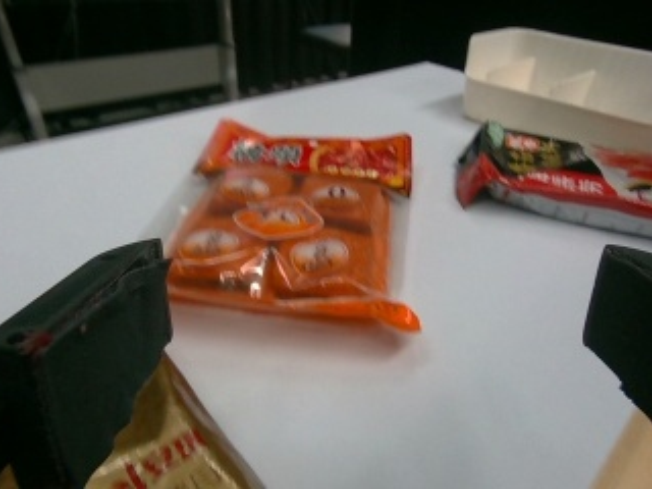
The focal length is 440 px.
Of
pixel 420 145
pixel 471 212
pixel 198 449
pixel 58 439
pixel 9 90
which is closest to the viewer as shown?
pixel 58 439

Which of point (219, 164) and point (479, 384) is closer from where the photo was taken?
point (479, 384)

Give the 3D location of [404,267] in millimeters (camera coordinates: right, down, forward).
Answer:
(53, 16, 297)

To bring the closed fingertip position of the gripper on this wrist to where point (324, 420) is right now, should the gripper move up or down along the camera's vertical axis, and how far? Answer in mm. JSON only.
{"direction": "down", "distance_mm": 73}

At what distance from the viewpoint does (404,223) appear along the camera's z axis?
0.342 m

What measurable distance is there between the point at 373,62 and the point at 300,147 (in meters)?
1.334

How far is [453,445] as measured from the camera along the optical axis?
0.195 metres

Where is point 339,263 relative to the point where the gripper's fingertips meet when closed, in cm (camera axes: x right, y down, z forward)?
(-0.4, 0.4, 14.6)

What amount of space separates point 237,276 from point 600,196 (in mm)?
280

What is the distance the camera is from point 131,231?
0.318 m

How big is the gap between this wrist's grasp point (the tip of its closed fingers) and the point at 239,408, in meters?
0.126

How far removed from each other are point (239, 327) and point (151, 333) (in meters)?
0.170

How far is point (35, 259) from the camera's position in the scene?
0.938 feet

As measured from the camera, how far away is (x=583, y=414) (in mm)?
210

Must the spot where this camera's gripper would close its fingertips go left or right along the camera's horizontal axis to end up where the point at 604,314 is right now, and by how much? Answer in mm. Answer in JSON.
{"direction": "right", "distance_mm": 42}

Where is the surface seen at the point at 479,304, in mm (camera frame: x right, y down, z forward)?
(95, 37, 270)

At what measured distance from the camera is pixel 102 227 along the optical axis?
0.319m

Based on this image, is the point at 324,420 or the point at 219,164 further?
the point at 219,164

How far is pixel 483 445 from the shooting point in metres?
0.195

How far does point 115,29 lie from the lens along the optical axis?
1828 mm

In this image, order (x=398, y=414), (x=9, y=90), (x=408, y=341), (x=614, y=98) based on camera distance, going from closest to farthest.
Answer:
(x=398, y=414) < (x=408, y=341) < (x=614, y=98) < (x=9, y=90)

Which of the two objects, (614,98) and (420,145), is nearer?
(420,145)

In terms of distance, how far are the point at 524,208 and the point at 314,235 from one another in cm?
19.8

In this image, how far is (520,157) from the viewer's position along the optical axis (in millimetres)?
423

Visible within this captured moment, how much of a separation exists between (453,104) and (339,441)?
0.513 meters

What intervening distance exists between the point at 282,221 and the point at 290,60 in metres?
2.537

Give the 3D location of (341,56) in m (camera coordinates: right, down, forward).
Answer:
(0.061, -0.745, 1.745)
